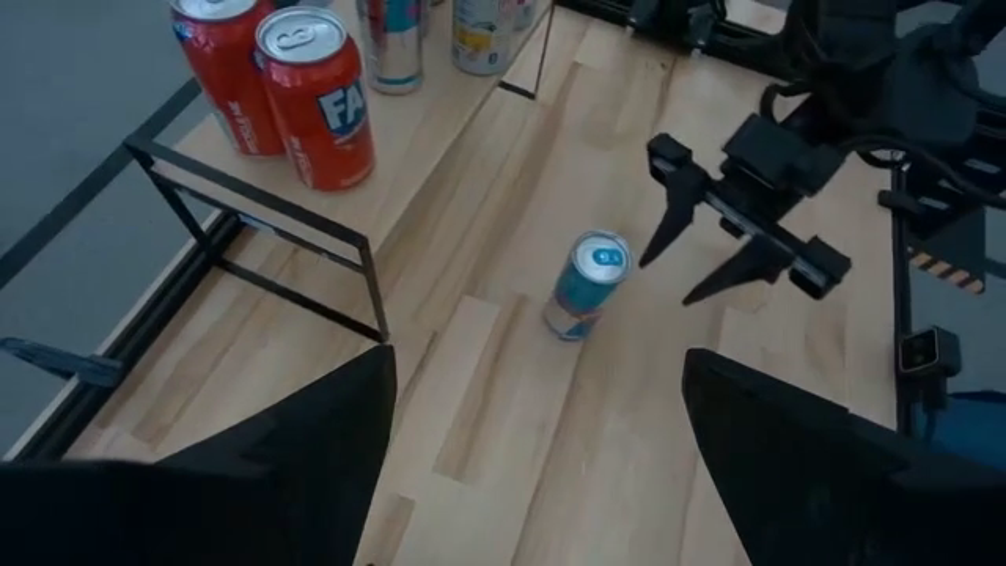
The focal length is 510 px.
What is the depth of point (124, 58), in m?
1.759
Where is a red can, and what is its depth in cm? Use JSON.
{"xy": [225, 54], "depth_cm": 32.4}
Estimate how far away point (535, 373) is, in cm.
50.9
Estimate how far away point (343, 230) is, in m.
0.352
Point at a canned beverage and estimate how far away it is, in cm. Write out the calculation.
Location: (594, 269)
Endpoints: (561, 273), (606, 295)
Apparent span = √((606 - 561)² + (295 - 273)²) = 50 px
Real span ≈ 4.3 cm
Depth = focal length · real span / apparent span = 510 · 4.3 / 50 = 43.9 cm
